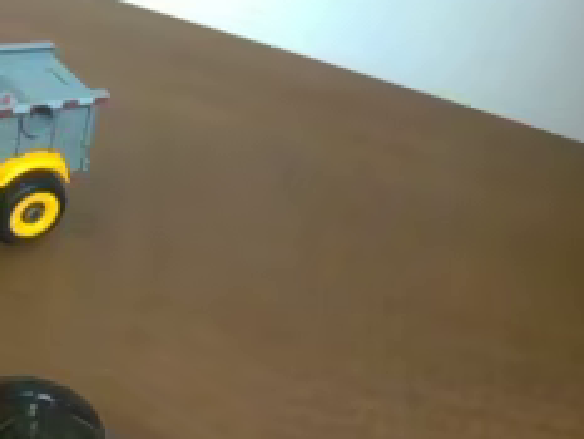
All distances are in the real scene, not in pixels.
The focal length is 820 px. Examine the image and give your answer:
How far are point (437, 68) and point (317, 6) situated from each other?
0.10 metres

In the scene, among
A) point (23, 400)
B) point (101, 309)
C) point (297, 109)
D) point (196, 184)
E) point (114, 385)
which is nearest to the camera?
point (23, 400)

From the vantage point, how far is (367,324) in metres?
0.38

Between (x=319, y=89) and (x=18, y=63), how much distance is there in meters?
0.27

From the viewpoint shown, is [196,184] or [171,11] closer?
[196,184]

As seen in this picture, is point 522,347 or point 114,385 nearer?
point 114,385

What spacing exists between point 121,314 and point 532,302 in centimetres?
22.9

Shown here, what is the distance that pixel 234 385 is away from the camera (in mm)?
319

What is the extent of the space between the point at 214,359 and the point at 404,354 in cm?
9.3

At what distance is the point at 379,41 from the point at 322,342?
314mm

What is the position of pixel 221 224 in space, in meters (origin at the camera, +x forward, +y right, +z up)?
(0.404, -0.035, -0.003)

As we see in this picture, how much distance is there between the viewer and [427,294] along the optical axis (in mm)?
415

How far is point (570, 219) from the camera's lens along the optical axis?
54.1 cm

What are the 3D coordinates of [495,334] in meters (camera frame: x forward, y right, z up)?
(0.406, 0.101, -0.058)

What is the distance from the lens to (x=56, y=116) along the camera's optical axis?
327mm

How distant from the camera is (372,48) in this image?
611 mm

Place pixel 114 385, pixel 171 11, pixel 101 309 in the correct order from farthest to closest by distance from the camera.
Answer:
1. pixel 171 11
2. pixel 101 309
3. pixel 114 385

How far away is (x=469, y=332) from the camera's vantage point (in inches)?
15.78

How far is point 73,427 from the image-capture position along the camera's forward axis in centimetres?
24.9

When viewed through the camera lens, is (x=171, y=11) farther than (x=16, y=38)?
Yes

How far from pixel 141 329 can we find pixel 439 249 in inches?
7.66

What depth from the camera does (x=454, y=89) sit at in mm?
629

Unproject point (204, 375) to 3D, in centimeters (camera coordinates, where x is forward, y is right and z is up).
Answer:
(31.9, -3.5, -6.2)
